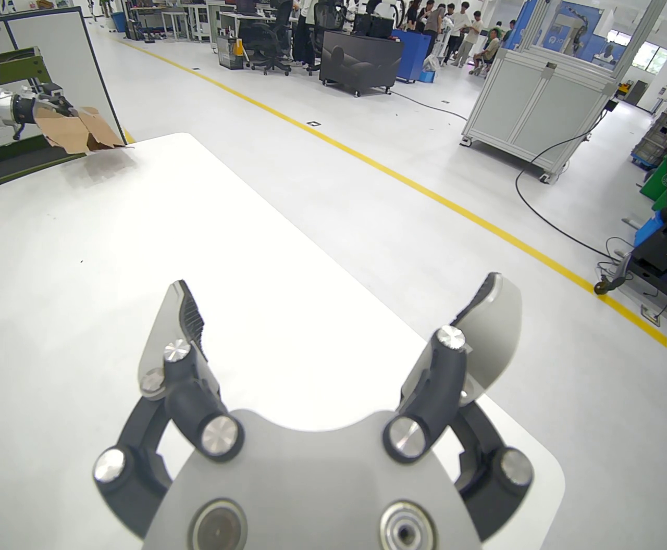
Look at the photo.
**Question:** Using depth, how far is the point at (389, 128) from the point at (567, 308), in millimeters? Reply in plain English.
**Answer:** As the crow flies, the point at (389, 128) to the point at (567, 308) is 2199 millimeters.

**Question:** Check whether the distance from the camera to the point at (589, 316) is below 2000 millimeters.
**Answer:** Yes

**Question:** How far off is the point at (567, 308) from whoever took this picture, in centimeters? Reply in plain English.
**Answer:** The point at (567, 308) sits 124.9 centimeters from the camera.

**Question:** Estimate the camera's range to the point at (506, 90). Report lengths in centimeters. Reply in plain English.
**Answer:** In camera coordinates, the point at (506, 90) has a depth of 209.0 centimeters.

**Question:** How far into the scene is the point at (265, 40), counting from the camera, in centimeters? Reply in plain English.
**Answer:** The camera sees the point at (265, 40) at a depth of 262.3 centimeters.

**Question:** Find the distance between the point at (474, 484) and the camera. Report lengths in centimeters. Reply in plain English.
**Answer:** In camera coordinates, the point at (474, 484) has a depth of 6.2 centimeters.

